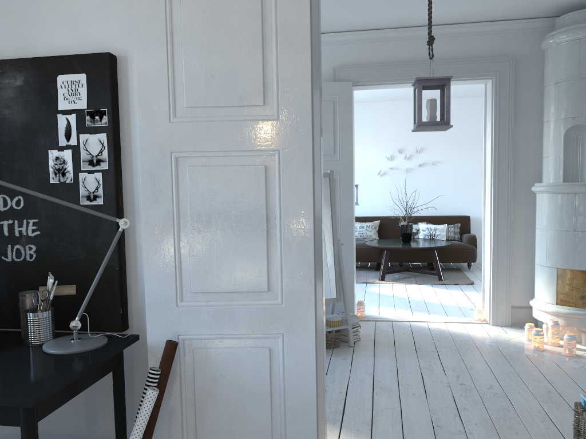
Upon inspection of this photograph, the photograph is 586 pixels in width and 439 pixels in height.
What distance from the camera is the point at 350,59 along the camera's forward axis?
16.1 feet

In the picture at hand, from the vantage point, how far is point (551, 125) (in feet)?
14.1

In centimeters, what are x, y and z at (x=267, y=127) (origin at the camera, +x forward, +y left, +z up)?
(194, 10, 39)

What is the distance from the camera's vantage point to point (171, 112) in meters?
1.94

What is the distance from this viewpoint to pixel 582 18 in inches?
162

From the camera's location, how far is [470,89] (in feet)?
25.6

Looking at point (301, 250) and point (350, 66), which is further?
point (350, 66)

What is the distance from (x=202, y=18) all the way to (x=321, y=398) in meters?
1.64

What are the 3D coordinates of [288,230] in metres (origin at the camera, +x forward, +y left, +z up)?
(1.97, 0.02, -0.01)

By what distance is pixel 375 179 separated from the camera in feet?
29.1

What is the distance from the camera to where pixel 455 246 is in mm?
7824

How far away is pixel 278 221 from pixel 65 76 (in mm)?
1085

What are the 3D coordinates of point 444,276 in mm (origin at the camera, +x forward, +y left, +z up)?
(7431, -2225, -706)

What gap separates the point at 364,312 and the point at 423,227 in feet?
11.5

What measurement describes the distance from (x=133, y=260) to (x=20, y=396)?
31.9 inches

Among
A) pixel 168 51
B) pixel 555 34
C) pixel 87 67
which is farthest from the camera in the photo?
pixel 555 34

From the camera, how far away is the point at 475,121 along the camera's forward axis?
8.52m

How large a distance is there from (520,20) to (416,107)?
2019 mm

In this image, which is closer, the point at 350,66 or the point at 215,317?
the point at 215,317

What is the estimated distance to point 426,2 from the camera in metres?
4.08

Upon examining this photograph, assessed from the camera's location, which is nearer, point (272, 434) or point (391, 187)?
point (272, 434)

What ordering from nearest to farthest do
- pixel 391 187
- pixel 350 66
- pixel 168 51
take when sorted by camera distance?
1. pixel 168 51
2. pixel 350 66
3. pixel 391 187

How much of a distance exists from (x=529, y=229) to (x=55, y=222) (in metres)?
4.14
